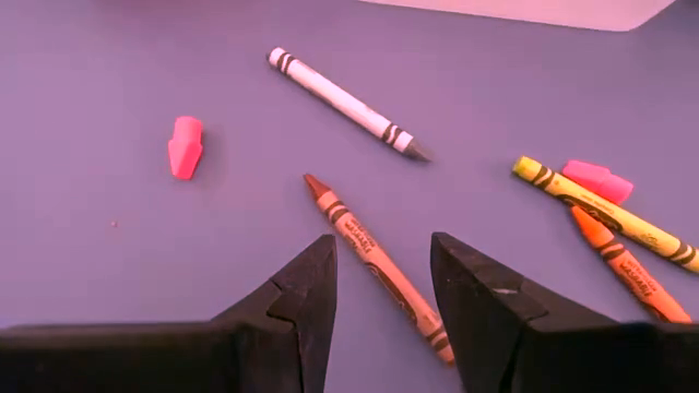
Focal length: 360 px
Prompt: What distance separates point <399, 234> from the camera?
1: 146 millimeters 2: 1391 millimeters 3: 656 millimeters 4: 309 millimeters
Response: 1

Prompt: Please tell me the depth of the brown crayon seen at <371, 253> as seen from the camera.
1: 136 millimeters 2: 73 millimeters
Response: 1

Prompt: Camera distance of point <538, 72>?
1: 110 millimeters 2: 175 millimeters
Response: 2

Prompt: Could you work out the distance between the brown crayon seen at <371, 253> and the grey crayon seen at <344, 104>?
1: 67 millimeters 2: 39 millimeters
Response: 1

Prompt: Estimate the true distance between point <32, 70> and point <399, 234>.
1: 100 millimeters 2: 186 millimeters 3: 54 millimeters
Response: 2

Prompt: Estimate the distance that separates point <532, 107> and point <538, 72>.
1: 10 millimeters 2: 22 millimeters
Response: 2

